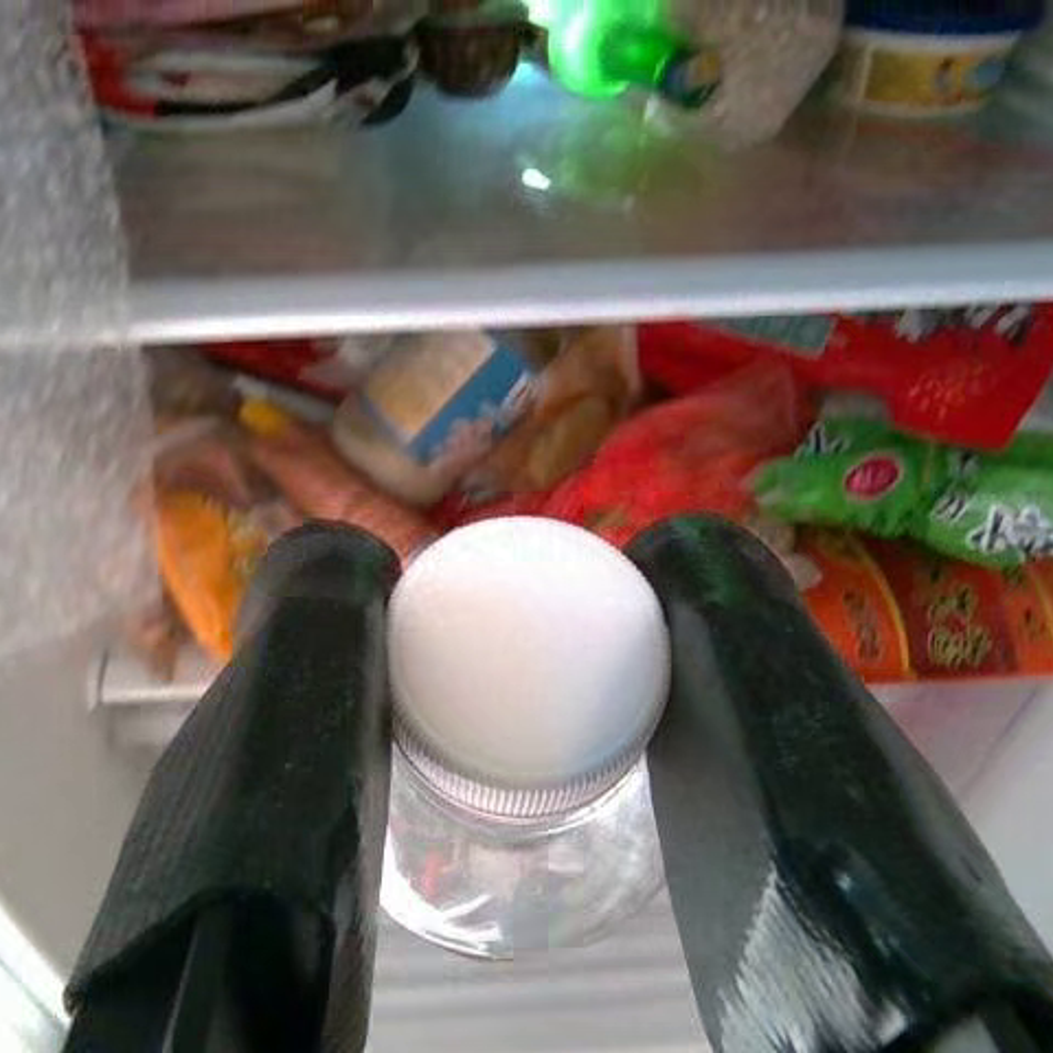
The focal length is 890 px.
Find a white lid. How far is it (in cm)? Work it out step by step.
Position in the image: (527, 635)
Opposite edges: (528, 518), (528, 814)
Span in the image = 814 - 518 = 296 px
Real span ≈ 2.8 cm
Depth = focal length × real span / span in the image = 890 × 2.8 / 296 = 8.4 cm
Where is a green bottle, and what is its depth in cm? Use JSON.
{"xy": [606, 44], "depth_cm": 51.3}
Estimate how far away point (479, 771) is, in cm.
8.0
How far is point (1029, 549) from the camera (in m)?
0.422
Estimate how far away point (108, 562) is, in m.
0.315
